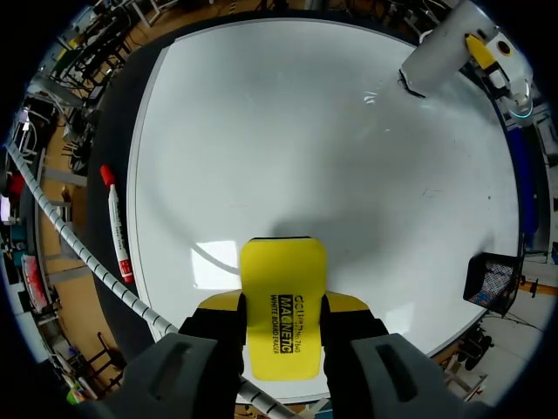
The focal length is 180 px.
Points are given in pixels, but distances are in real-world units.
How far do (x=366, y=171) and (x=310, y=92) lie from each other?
10.5 centimetres

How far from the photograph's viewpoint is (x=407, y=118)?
0.558 feet

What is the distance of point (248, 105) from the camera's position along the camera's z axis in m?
0.166

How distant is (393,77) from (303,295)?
0.959ft

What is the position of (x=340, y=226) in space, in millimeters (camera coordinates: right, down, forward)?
(52, 12, 163)

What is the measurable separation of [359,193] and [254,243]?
11.6 cm

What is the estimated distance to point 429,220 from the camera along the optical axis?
0.544 ft

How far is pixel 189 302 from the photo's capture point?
15.6 centimetres

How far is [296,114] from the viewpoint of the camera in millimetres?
166

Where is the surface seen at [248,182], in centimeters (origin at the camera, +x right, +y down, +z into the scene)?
(-3.1, -2.8, 16.2)

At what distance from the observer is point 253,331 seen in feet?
0.303

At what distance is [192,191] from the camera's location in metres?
0.160

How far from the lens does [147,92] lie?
0.164 meters

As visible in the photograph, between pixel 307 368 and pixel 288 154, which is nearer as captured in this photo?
pixel 307 368

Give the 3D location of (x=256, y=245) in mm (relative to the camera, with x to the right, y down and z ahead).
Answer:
(-14, 17, 97)

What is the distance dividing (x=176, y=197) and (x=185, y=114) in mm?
95

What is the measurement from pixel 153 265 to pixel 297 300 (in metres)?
0.161

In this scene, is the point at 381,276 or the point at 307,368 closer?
the point at 307,368

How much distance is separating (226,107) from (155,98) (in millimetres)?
118

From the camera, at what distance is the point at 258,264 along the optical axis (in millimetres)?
96

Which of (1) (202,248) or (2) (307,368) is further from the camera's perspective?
(1) (202,248)
